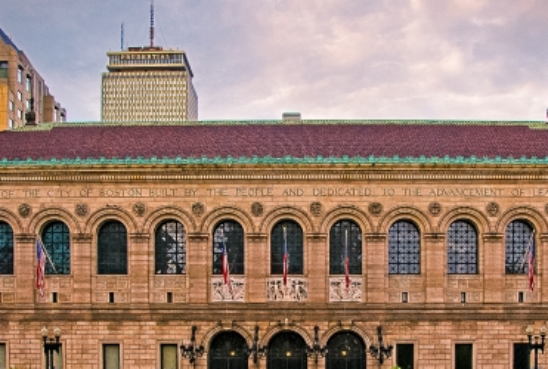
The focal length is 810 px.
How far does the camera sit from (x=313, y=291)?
1643 inches

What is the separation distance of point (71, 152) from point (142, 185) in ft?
15.3

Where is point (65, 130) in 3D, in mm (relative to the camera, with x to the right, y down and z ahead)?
(-12306, -3152, 48964)

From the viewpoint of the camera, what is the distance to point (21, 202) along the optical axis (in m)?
43.0

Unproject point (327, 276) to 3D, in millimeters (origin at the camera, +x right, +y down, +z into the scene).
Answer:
(2757, 4785, 41785)

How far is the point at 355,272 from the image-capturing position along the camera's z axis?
41986 millimetres

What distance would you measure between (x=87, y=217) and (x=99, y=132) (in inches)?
294

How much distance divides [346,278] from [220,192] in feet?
26.0

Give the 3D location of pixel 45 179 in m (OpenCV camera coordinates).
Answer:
(-11.91, -0.24, 42.98)

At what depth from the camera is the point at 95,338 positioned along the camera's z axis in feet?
138

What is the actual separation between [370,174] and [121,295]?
14.4 meters

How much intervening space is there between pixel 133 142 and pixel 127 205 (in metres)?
4.73

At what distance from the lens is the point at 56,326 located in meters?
42.4

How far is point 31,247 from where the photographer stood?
141 ft

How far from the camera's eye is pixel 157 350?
4184 centimetres

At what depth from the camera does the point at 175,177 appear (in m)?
42.7

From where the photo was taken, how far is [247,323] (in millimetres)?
41670

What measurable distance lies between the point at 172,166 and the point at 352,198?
9.50 meters
